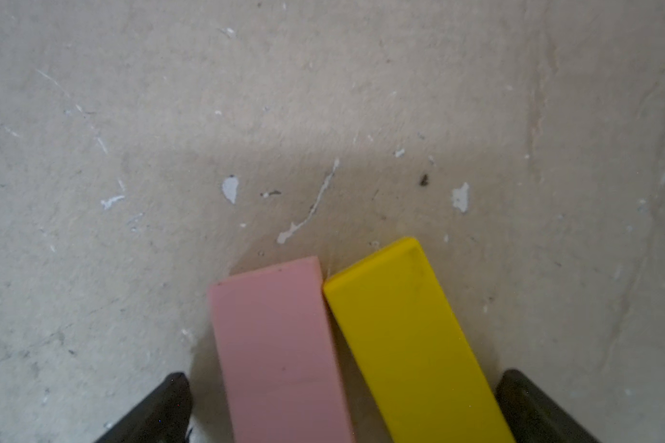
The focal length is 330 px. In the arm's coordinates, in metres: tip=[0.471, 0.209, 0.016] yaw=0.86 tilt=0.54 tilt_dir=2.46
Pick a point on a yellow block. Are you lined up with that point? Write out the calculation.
Yellow block: at (389, 306)
Going straight down, the gripper lands at: (338, 393)
Error right in the picture ≈ 0.013 m
Error up in the picture ≈ 0.025 m
Picture right, in the arm's axes = (cos(yaw), sin(yaw)) = (cos(0.86), sin(0.86)) = (0.652, 0.758)
Picture up, in the arm's axes = (-sin(yaw), cos(yaw)) = (-0.758, 0.652)
Move = error right × picture right + error up × picture up = 0.013 × (0.652, 0.758) + 0.025 × (-0.758, 0.652) = (-0.010, 0.026) m
Target = tip + move = (0.471, 0.209) + (-0.010, 0.026) = (0.461, 0.235) m
Distance to move = √((-0.010)² + 0.026²) = 0.028 m
Lined up (within 0.02 m)? 0.028 ≥ 0.02, so no
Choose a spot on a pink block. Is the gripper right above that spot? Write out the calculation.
Pink block: at (274, 342)
Going straight down, the gripper lands at: (338, 393)
Error right in the picture ≈ -0.016 m
Error up in the picture ≈ 0.017 m
Picture right, in the arm's axes = (cos(yaw), sin(yaw)) = (cos(0.86), sin(0.86)) = (0.652, 0.758)
Picture up, in the arm's axes = (-sin(yaw), cos(yaw)) = (-0.758, 0.652)
Move = error right × picture right + error up × picture up = -0.016 × (0.652, 0.758) + 0.017 × (-0.758, 0.652) = (-0.023, -0.001) m
Target = tip + move = (0.471, 0.209) + (-0.023, -0.001) = (0.448, 0.208) m
Distance to move = √((-0.023)² + (-0.001)²) = 0.023 m
Lined up (within 0.02 m)? 0.023 ≥ 0.02, so no
